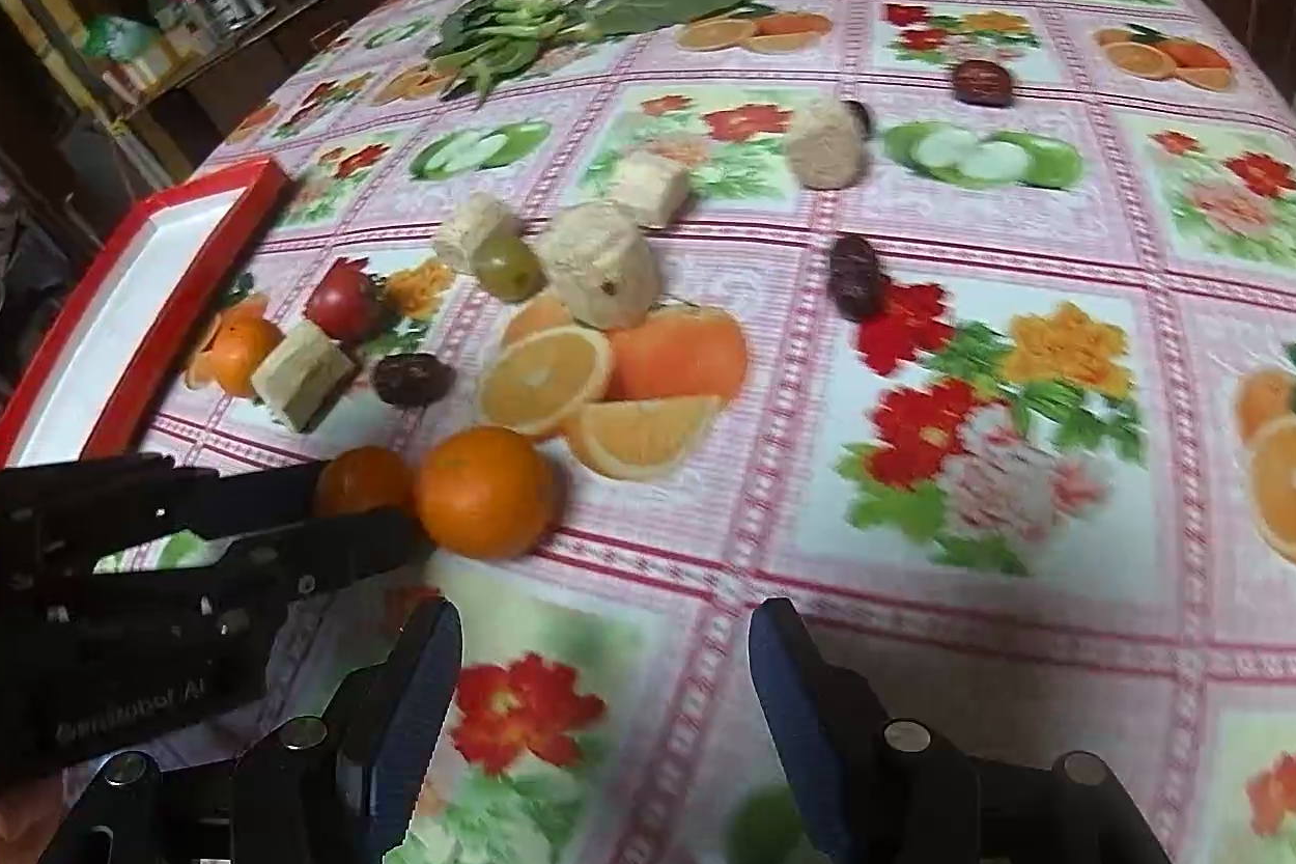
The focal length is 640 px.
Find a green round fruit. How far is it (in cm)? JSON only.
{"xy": [507, 267], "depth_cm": 21.4}
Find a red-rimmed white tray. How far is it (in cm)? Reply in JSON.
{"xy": [104, 360], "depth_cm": 34.2}
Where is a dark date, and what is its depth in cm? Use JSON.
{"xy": [403, 379], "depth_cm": 20.6}
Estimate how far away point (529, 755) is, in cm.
14.3
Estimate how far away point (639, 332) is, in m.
0.201
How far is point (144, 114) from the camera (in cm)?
150.9
